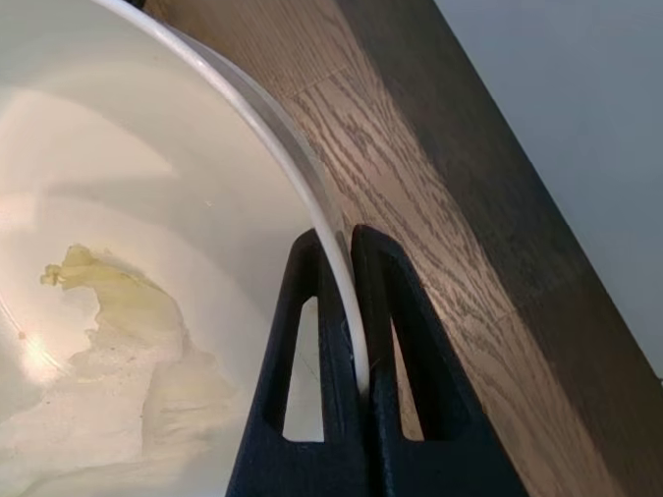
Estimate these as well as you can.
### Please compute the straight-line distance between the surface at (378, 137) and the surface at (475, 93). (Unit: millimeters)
111 millimetres

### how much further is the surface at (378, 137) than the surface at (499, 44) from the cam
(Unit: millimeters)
155 millimetres

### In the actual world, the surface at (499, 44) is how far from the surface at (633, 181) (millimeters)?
150 millimetres

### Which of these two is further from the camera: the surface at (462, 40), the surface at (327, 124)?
the surface at (327, 124)

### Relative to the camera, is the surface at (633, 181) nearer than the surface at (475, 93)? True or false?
true

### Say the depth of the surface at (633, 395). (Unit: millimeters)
654 millimetres

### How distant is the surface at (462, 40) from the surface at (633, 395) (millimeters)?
393 millimetres

